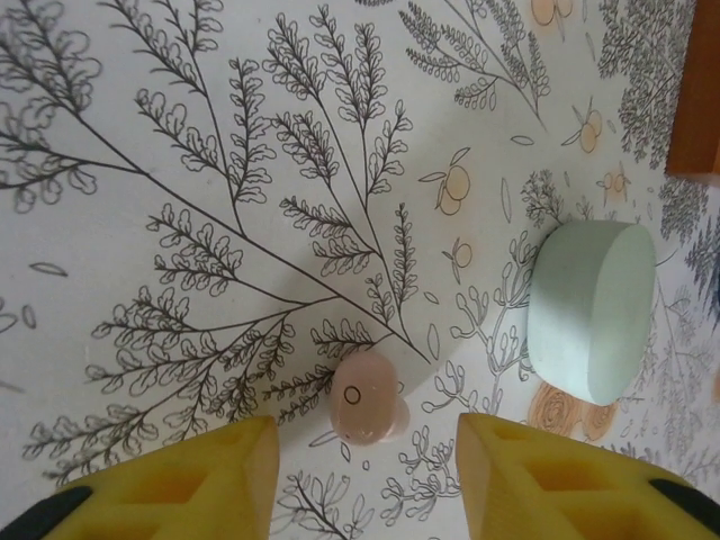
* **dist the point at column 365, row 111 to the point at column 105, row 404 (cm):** 7.8
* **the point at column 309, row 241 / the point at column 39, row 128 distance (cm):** 5.0
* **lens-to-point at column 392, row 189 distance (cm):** 10.6
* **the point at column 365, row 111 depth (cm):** 9.8
